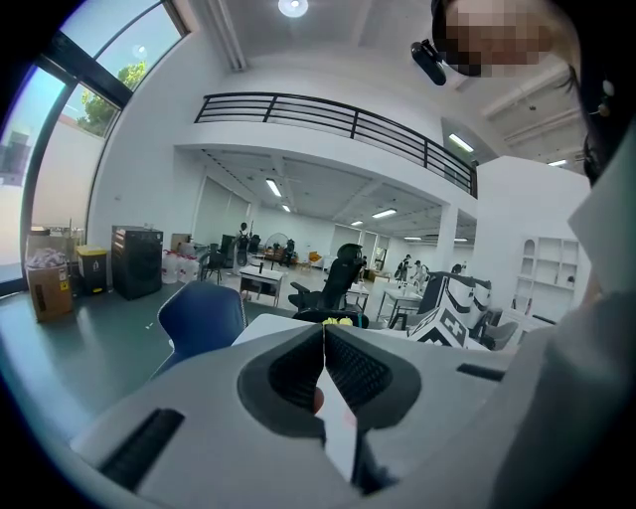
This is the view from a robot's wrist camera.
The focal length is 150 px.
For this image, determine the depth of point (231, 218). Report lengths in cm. Roughly 464.1 centimetres from the viewpoint.
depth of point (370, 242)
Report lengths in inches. It's roughly 197.2 inches from the lens.
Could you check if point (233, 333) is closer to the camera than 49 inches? Yes
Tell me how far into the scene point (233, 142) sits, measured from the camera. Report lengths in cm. I'd say 180.5 centimetres.
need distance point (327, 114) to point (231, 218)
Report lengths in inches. 168.3 inches
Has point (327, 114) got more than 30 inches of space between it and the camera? Yes
